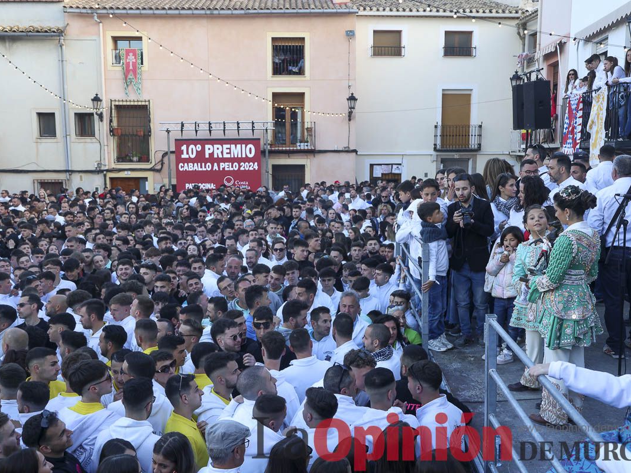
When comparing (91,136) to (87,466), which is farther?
(91,136)

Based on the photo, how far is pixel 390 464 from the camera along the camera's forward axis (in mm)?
3122

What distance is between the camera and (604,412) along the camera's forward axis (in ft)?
14.1

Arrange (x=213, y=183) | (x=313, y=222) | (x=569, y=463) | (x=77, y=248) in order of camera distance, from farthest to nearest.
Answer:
(x=213, y=183) → (x=313, y=222) → (x=77, y=248) → (x=569, y=463)

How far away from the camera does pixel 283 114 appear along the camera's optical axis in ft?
72.3

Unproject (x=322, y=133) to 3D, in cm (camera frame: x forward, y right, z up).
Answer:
(2184, 25, 359)

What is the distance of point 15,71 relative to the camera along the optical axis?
21.2m

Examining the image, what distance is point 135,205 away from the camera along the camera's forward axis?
1353 cm

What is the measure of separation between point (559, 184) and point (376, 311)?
6.99ft

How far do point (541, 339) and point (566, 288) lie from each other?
0.62 metres

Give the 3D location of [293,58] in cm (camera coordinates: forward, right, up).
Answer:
(2176, -76, 621)

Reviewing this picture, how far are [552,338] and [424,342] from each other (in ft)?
4.76

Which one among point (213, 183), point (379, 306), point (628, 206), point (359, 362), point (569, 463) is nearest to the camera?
point (569, 463)

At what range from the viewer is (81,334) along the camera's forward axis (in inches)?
186

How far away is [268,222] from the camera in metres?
10.2

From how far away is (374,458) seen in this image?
3223mm

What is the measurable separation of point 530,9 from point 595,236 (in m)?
20.3

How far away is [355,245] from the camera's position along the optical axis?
782 centimetres

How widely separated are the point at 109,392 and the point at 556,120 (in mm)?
14056

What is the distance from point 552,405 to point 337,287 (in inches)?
140

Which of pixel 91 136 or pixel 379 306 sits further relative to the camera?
pixel 91 136

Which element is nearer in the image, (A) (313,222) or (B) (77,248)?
(B) (77,248)

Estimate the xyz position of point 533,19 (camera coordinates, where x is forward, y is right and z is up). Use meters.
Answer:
(21.15, 7.38, 7.33)
